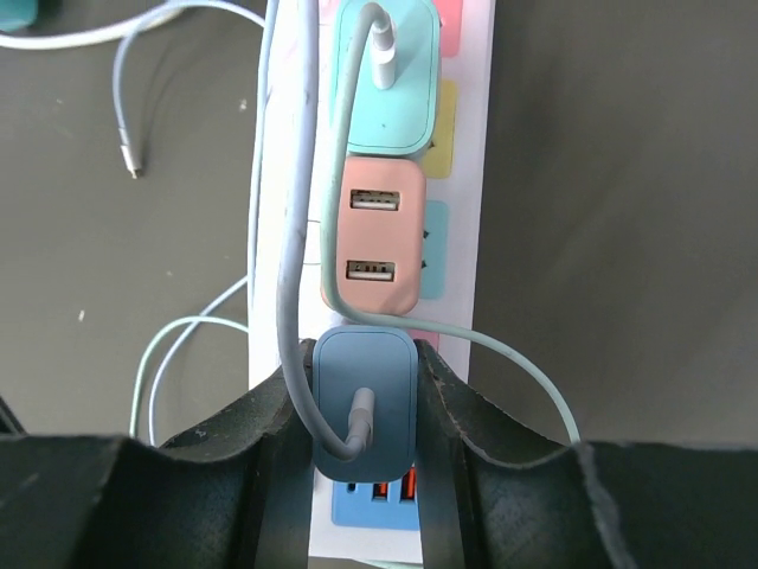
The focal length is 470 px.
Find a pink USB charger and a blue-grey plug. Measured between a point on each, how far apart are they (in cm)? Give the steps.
Pink USB charger: at (377, 237), depth ≈ 11.8 cm
Blue-grey plug: at (365, 397), depth ≈ 11.4 cm
Difference across the image ≈ 4.0 cm
Depth difference = 11.8 - 11.4 = 0.4 cm
Total distance = √(difference across the image² + depth difference²) = √(4.0² + 0.4²) = 4.0 cm
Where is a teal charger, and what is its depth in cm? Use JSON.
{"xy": [397, 116], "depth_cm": 12.1}
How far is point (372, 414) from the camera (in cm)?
11.3
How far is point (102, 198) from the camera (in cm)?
29.2
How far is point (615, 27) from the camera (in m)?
0.171
